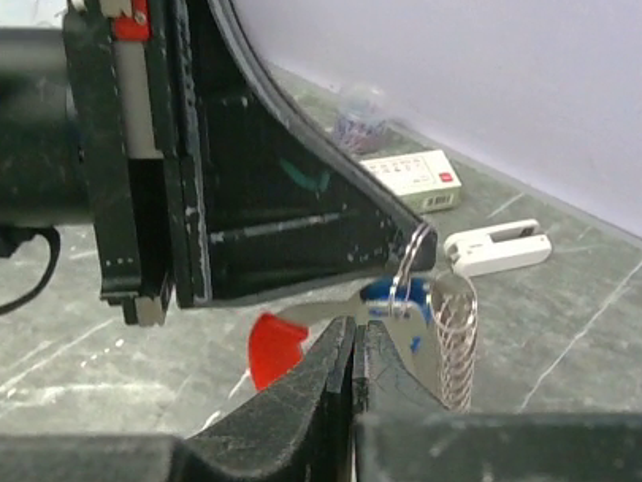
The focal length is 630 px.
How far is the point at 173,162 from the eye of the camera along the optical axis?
0.173 metres

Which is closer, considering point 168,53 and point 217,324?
point 168,53

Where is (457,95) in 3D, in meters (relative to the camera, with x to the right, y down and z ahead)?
(0.152, -0.161, 0.687)

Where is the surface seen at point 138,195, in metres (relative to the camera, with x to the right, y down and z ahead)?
(-0.047, -0.012, 0.168)

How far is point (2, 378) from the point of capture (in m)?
0.489

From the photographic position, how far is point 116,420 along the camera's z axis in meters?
0.474

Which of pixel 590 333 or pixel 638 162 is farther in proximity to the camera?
pixel 638 162

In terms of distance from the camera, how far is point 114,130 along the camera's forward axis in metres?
0.158

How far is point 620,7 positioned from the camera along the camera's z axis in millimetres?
533

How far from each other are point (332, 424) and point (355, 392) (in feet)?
0.041

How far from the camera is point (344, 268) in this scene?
0.204m

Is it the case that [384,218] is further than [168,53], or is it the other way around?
[384,218]

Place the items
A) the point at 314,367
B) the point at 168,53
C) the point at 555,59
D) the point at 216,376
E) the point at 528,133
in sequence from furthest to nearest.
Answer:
the point at 528,133 → the point at 555,59 → the point at 216,376 → the point at 168,53 → the point at 314,367

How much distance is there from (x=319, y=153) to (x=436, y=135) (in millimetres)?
568

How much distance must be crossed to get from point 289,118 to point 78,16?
57 mm

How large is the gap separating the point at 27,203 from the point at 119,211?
0.032 m

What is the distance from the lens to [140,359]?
1.668 feet

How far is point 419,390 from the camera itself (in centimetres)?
9.5

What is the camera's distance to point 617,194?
2.132 feet

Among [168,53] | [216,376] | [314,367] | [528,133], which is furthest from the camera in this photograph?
[528,133]

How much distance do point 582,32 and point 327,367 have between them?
1.846ft

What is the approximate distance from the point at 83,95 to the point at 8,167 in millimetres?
34

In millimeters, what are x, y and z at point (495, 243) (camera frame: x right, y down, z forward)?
(168, 2, 589)
